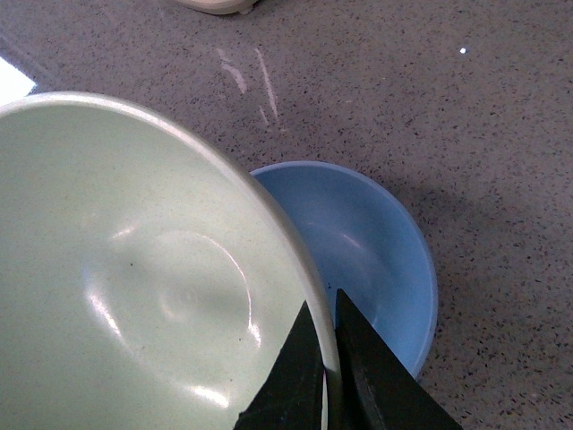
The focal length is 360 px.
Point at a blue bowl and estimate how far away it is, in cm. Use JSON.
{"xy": [367, 245], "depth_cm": 20.7}
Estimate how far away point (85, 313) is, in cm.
14.1
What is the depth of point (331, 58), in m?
0.279
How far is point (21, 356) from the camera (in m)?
0.133
